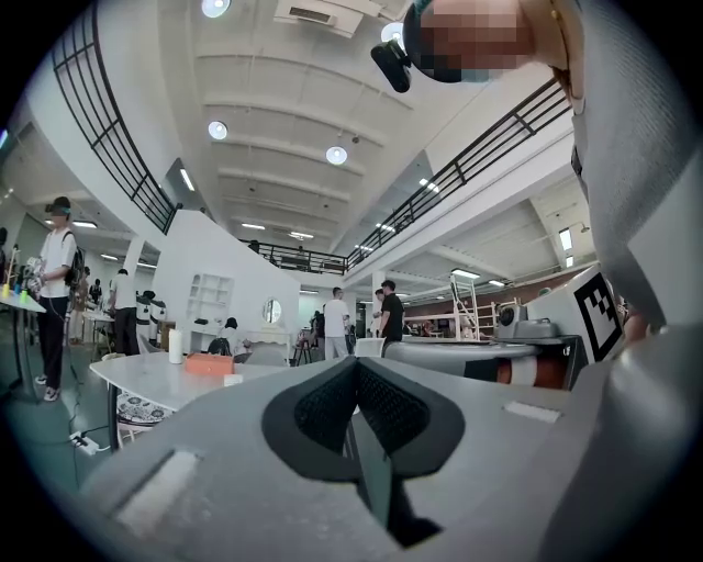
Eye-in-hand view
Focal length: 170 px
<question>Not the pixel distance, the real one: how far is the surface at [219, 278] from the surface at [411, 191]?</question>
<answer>7.02 m</answer>
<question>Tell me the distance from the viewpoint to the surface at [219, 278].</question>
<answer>3.19 m</answer>
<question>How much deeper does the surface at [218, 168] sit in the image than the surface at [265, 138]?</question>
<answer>0.60 m</answer>
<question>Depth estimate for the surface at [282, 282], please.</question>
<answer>3.93 m</answer>
